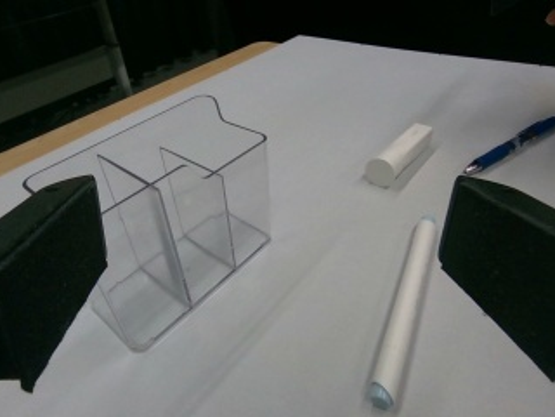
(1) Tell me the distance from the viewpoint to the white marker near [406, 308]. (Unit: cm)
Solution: Depth: 22.4 centimeters.
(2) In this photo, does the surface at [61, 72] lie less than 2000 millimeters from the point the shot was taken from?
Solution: yep
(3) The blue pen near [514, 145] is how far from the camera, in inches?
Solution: It's about 14.3 inches away.
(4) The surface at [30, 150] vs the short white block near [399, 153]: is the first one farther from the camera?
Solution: yep
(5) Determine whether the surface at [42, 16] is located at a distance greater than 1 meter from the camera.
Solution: yep
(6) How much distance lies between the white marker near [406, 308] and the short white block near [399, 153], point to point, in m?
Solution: The distance is about 0.153 meters.
